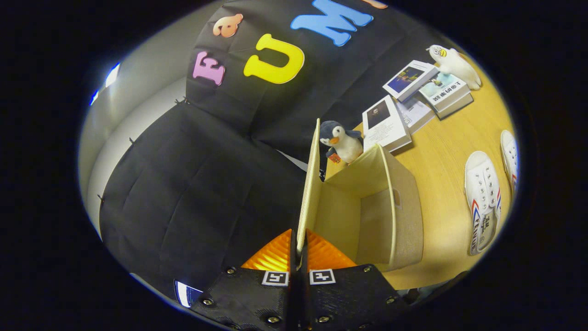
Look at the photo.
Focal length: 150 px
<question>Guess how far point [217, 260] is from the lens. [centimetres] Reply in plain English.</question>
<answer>From where the picture was taken, point [217, 260] is about 59.5 cm away.</answer>
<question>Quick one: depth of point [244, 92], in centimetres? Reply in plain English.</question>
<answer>The z-distance from the camera to point [244, 92] is 79.2 cm.</answer>
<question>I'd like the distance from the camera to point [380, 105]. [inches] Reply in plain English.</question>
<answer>From the lens, point [380, 105] is about 19.3 in away.</answer>
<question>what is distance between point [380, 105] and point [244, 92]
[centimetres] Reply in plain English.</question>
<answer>The direct distance between point [380, 105] and point [244, 92] works out to 79.0 cm.</answer>
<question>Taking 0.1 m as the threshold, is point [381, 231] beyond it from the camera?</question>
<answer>yes</answer>
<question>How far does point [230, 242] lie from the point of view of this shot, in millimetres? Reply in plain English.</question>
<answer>From where the picture was taken, point [230, 242] is about 697 mm away.</answer>
